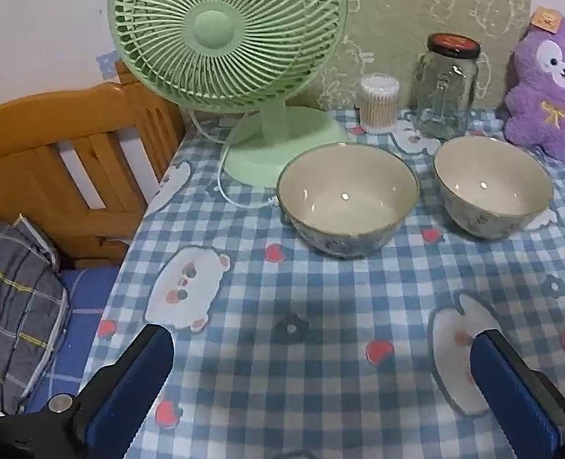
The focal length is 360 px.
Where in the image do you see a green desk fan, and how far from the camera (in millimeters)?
[229, 22], 246 millimeters

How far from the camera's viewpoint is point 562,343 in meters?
0.237

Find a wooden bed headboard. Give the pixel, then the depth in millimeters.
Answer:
[43, 162], 626 millimeters

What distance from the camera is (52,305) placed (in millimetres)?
666

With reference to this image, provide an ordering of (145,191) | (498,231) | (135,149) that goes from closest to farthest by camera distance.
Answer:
(498,231), (135,149), (145,191)

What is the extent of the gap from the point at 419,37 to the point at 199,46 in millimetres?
339

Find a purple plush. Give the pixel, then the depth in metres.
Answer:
(552, 86), 0.355 metres

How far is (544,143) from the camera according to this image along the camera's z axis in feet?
1.329

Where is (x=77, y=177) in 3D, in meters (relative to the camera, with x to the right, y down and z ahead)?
(-0.444, -0.109, 0.673)

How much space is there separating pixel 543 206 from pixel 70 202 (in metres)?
0.854

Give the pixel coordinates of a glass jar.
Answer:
[447, 86]

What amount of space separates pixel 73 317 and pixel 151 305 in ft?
1.677

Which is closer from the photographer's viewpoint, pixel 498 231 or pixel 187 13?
pixel 187 13

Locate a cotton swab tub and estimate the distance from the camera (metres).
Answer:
(379, 103), 0.441 metres

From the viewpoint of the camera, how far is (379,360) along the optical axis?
266 mm

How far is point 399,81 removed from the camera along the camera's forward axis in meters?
0.489

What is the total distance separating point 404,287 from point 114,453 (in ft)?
0.936

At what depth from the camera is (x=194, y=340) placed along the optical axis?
300 millimetres

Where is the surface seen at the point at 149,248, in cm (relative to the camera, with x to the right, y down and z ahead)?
(-14.9, 2.1, 38.2)

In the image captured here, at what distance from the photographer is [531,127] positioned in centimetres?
39.8

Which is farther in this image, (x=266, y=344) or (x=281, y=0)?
(x=266, y=344)

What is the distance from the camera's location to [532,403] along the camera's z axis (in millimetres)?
63
